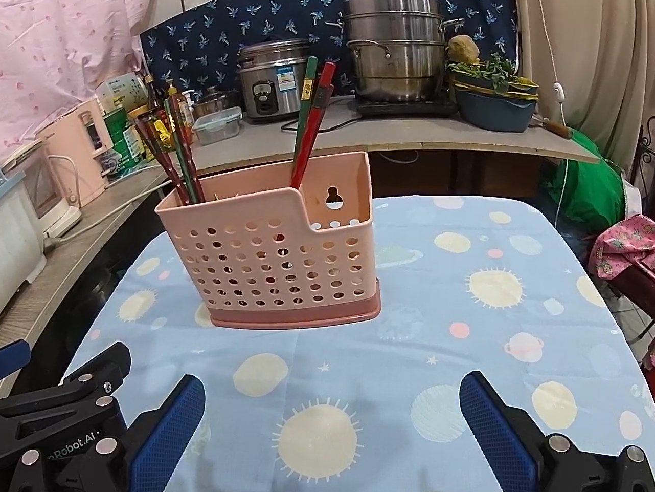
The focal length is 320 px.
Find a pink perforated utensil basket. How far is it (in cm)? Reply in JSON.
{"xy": [272, 256], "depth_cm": 26.1}
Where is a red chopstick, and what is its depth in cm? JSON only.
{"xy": [320, 101], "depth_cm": 21.5}
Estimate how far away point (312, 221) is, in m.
0.302
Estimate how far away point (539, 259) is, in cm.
33.7
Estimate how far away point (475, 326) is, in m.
0.280
